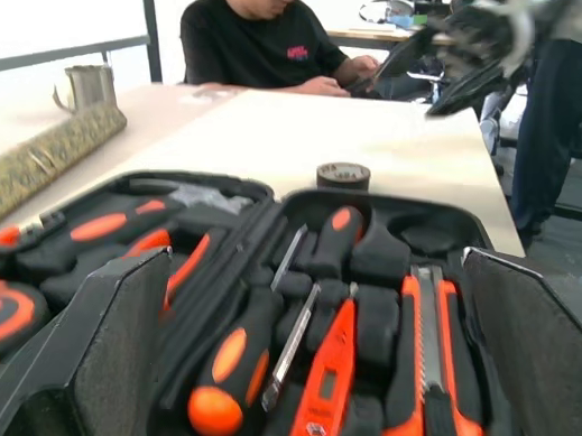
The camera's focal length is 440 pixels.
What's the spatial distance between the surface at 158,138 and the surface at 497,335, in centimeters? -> Approximately 53.5cm.
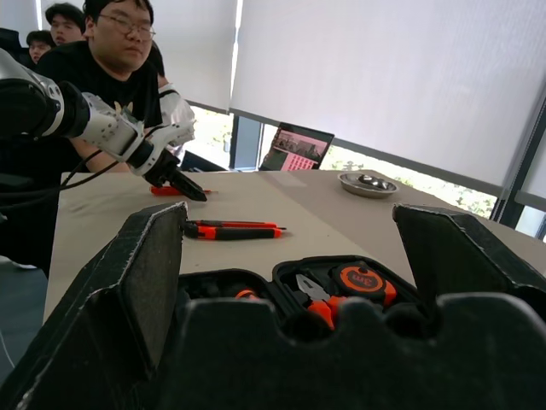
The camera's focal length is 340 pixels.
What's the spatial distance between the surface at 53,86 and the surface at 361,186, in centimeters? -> Approximately 61.4cm.
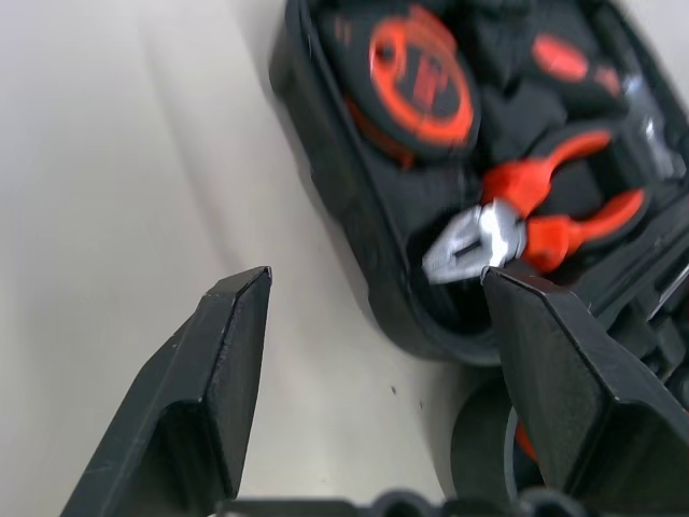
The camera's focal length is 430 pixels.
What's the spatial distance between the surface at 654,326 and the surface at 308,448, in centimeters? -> Approximately 16.9cm.
